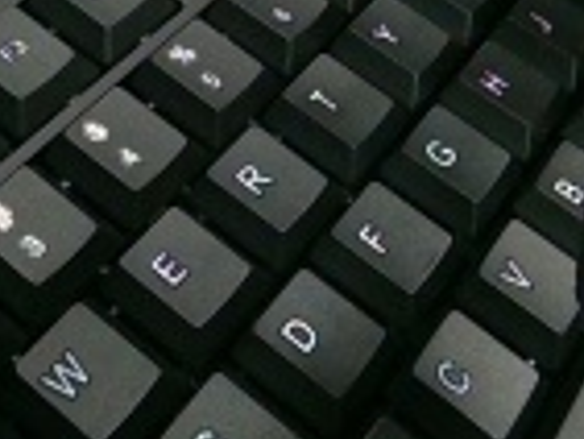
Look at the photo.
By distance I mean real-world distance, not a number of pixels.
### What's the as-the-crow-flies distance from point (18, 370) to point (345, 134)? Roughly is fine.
2 in

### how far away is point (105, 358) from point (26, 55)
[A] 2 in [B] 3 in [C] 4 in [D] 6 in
[A]

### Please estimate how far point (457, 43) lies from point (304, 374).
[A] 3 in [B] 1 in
[A]

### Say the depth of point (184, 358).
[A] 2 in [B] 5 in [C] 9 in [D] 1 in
[B]

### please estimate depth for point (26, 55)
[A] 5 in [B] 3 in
[A]

